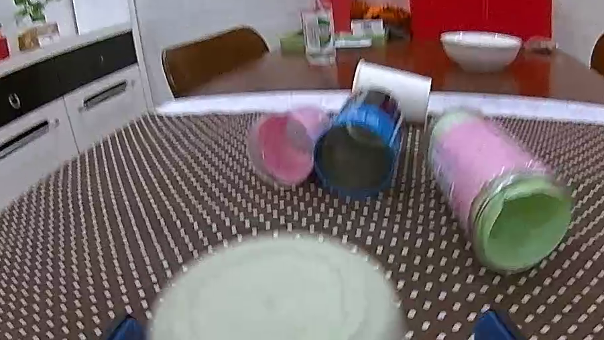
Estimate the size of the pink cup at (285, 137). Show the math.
True size ≈ 7.3 cm
Opposite edges: (269, 181), (296, 108)
Size in pixels = √((296 − 269)² + (181 − 108)²) = 78 px
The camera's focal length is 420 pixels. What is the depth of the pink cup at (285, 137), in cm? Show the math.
Distance = focal length × true size ÷ size in pixels = 420 × 7.3 ÷ 78 = 39.3 cm
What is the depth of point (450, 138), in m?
0.293
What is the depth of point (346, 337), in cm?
7.9
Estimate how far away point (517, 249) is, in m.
0.233
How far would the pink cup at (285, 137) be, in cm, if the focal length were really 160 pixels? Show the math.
Distance = focal length × true size ÷ size in pixels = 160 × 7.3 ÷ 78 = 15.0 cm
